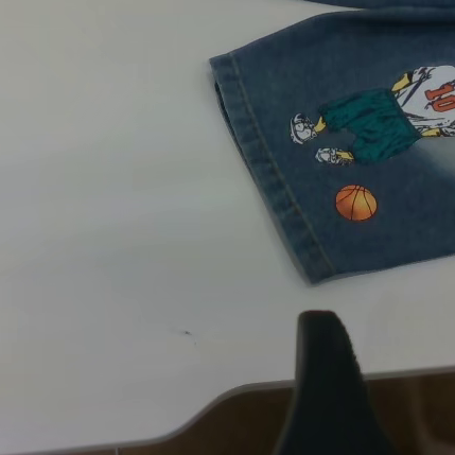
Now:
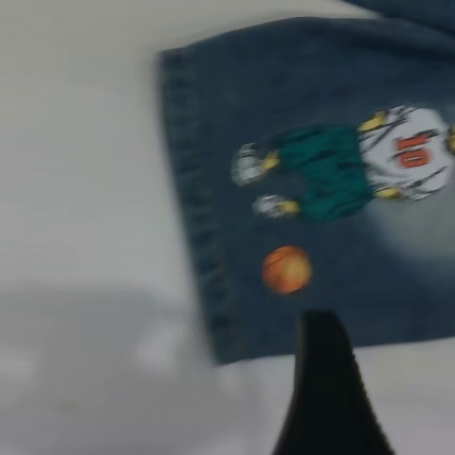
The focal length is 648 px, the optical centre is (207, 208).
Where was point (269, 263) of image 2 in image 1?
[341, 199]
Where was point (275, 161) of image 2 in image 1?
[323, 125]
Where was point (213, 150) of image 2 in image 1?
[269, 122]
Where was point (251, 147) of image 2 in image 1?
[301, 117]
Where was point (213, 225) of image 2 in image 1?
[281, 176]
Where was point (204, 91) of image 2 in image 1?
[252, 83]
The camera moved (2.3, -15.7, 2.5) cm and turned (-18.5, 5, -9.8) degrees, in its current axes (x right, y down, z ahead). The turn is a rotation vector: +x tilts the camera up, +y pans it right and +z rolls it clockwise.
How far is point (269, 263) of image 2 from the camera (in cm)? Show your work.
Same point in image 1: (341, 199)
Lens distortion: small
Corrected for the turn = (341, 199) rotated by (18.5, -5, 9.8) degrees = (306, 4)
Disparity in y = 4 - 263 = -259 px
Pixels from centre = 4 - 208 = -204 px
Depth = (focal length * move down - pixels from centre * move ahead) / disparity = (648 * (-15.7) - (-204) * 2.5) / (-259) = (-10173.6 - (-510)) / (-259) = -9663.6 / (-259) = 37.3 cm
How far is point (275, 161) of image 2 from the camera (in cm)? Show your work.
Same point in image 1: (323, 125)
Lens distortion: small
Corrected for the turn = (323, 125) rotated by (18.5, -5, 9.8) degrees = (306, -83)
Disparity in y = -83 - 161 = -244 px
Pixels from centre = -83 - 208 = -291 px
Depth = (focal length * move down - pixels from centre * move ahead) / disparity = (648 * (-15.7) - (-291) * 2.5) / (-244) = (-10173.6 - (-727.5)) / (-244) = -9446.1 / (-244) = 38.7 cm
